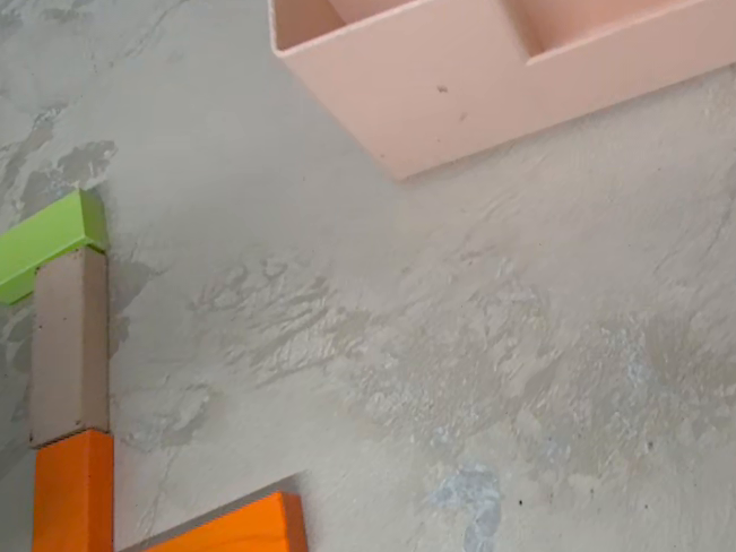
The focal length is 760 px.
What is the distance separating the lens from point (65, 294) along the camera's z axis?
424 mm

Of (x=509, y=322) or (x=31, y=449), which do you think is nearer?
(x=509, y=322)

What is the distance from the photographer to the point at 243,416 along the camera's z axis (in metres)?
0.363

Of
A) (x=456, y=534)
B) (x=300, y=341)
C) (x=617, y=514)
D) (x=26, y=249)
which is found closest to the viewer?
(x=617, y=514)

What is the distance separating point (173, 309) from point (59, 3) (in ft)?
0.814

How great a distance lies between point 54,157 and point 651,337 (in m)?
0.360

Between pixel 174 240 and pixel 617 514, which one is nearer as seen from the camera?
pixel 617 514

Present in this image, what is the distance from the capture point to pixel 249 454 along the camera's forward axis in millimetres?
354

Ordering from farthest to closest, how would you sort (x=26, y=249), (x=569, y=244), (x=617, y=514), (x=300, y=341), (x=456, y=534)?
(x=26, y=249)
(x=300, y=341)
(x=569, y=244)
(x=456, y=534)
(x=617, y=514)

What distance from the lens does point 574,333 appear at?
29.8cm

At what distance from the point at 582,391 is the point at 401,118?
129 mm

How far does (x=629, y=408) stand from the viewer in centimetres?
27.5

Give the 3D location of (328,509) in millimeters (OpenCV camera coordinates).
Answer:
(-13, 89, 324)

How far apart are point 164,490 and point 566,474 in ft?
0.601

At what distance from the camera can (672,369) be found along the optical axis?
0.894 feet

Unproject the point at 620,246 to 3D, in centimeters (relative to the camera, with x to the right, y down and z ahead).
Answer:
(10.5, -1.2, 30.2)

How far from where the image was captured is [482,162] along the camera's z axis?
1.153ft

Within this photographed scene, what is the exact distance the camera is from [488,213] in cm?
33.9

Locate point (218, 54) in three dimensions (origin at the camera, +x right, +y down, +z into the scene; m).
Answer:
(-0.076, -0.114, 0.466)

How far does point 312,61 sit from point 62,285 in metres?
0.197

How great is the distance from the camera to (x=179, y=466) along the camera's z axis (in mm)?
369

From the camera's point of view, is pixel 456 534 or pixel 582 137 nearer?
pixel 456 534

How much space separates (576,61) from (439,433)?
15.1 cm
